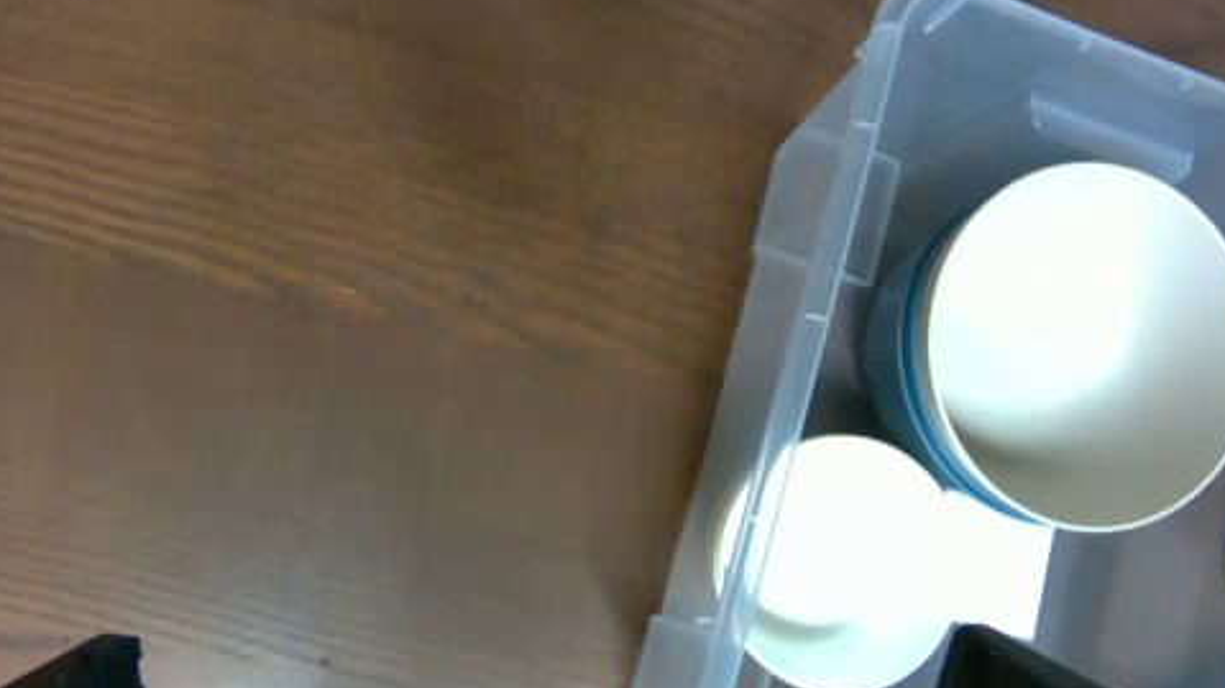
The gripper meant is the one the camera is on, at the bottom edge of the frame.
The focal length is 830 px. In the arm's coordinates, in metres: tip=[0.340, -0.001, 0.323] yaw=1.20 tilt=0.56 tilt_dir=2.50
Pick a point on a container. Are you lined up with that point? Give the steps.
Container: pixel (988, 93)
Going straight down, the gripper lands at: (411, 497)
Gap right in the image ≈ 0.261 m
Gap up in the image ≈ 0.193 m
Image right, in the arm's axes = (cos(yaw), sin(yaw)) = (cos(1.20), sin(1.20)) = (0.362, 0.932)
Image up, in the arm's axes = (-sin(yaw), cos(yaw)) = (-0.932, 0.362)
Move = gap right × image right + gap up × image up = 0.261 × (0.362, 0.932) + 0.193 × (-0.932, 0.362) = (-0.085, 0.313) m
Goal = tip + move = (0.340, -0.001) + (-0.085, 0.313) = (0.255, 0.312) m
Length of the move = √((-0.085)² + 0.313²) = 0.324 m
Lined up (within 0.02 m)? 0.324 ≥ 0.02, so no
